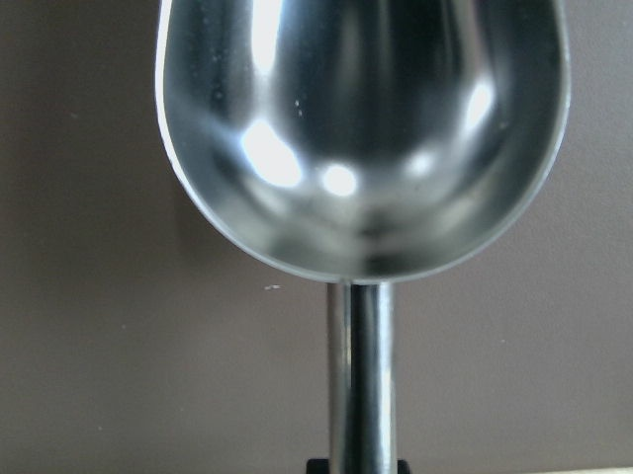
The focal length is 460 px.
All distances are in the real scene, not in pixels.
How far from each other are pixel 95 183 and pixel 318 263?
3.78 inches

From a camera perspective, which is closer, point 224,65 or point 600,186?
point 224,65

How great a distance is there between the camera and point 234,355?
180mm

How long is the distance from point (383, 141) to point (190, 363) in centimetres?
11.4

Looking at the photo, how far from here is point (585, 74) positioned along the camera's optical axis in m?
0.16

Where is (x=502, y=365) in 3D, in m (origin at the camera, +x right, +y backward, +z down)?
(0.076, -0.189, 0.054)

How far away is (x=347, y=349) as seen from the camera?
0.344ft

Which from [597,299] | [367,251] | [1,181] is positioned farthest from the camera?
[597,299]

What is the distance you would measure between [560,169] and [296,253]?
0.12m

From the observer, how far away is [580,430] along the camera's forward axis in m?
0.20

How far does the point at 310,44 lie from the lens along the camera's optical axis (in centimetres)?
12.8

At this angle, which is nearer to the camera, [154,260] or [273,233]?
[273,233]

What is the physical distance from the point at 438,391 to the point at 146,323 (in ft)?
0.40

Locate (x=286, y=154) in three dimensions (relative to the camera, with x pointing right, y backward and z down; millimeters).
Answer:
(-9, -128, -23)

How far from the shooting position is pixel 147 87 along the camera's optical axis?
0.509ft

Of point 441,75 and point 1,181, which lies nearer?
point 441,75

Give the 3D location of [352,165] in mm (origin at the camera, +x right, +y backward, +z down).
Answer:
(10, -130, -20)

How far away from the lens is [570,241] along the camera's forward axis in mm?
178

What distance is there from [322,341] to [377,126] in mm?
90

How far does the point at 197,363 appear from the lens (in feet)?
0.59

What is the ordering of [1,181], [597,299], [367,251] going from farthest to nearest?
[597,299], [1,181], [367,251]

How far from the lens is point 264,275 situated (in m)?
0.17

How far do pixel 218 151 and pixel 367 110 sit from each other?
4.4cm
